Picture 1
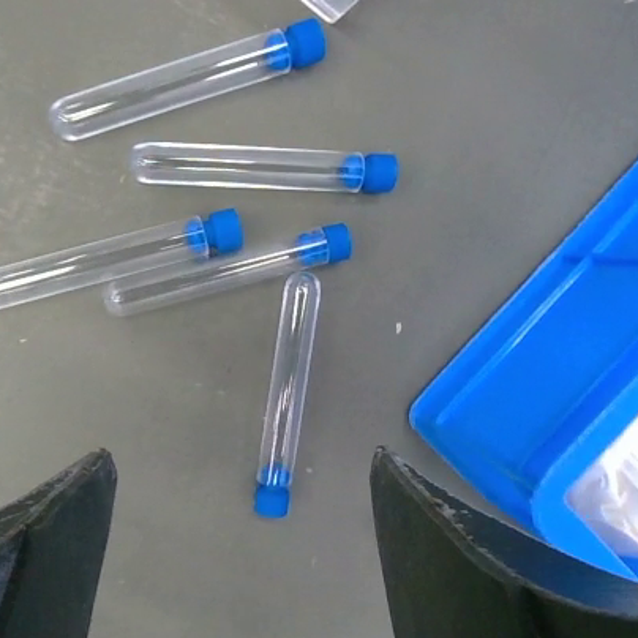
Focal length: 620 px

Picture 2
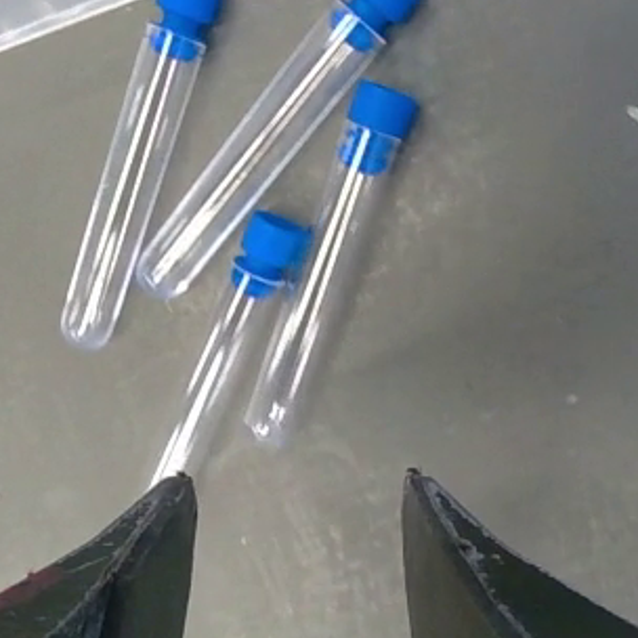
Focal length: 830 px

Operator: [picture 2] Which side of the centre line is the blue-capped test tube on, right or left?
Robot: left
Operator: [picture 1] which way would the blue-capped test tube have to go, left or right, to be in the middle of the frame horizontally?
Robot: right
